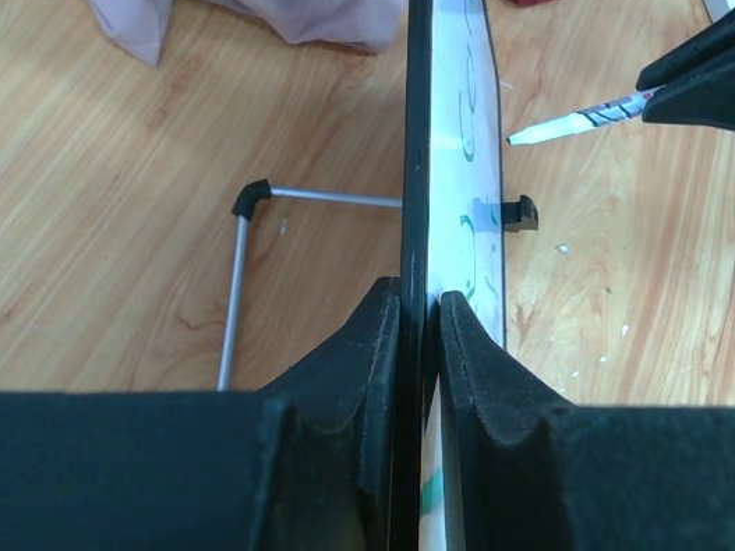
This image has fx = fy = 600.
### Must the jaws be moved left so they line up with the marker?
no

### Give the along-axis distance from the fingertip plane to the marker. I need it in m.
around 0.128 m

